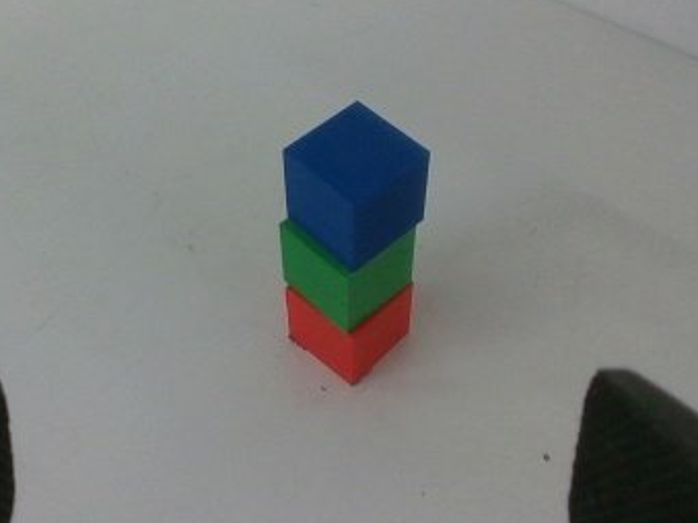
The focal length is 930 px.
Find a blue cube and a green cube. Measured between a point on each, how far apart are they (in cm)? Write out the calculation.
Blue cube: pixel (357, 165), depth ≈ 43.4 cm
Green cube: pixel (349, 293), depth ≈ 46.5 cm
Difference across the image ≈ 6.3 cm
Depth difference = 46.5 - 43.4 = 3.1 cm
Distance = √(difference across the image² + depth difference²) = √(6.3² + 3.1²) = 7.0 cm
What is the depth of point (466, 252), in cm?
58.0
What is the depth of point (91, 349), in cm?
55.6
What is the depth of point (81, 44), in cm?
72.8
